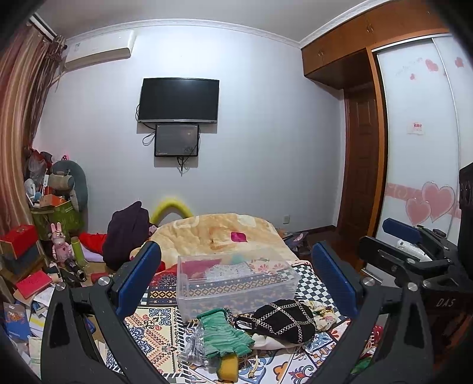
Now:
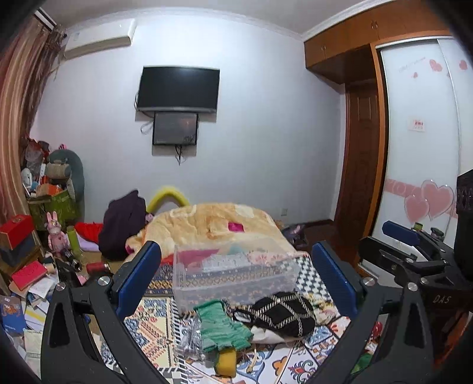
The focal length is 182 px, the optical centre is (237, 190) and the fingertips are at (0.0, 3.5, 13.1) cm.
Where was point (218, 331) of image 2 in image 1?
[220, 338]
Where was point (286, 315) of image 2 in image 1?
[286, 322]
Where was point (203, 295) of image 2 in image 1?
[206, 304]
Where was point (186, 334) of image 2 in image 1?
[190, 341]
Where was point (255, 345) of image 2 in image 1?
[256, 351]
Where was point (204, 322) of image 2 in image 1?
[206, 329]
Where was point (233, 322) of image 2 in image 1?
[235, 329]
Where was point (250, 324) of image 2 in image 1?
[251, 331]
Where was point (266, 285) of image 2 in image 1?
[267, 294]
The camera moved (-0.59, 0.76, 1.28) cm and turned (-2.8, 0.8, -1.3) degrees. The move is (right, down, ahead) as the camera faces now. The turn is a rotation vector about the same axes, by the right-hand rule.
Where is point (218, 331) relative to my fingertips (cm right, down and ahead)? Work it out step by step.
In image 1: (220, 338)
Lens distortion: too large to triangulate
Depth by eye ≈ 21.5 cm
Right of the camera ≈ -2.8 cm
Down from the camera ≈ 21.4 cm
From the fingertips = (right, down, depth) − fingertips = (-2.8, 21.4, 21.5) − (0.0, 3.5, 13.1) = (-2.8, 17.9, 8.4) cm
Is that point where the fingertips would close? no
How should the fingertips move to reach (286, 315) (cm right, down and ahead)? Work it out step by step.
In image 1: (286, 322)
Lens distortion: too large to triangulate
Depth by eye ≈ 24.3 cm
Right of the camera ≈ 8.1 cm
Down from the camera ≈ 20.7 cm
From the fingertips = (right, down, depth) − fingertips = (8.1, 20.7, 24.3) − (0.0, 3.5, 13.1) = (8.1, 17.2, 11.2) cm
Is that point where the fingertips would close? no
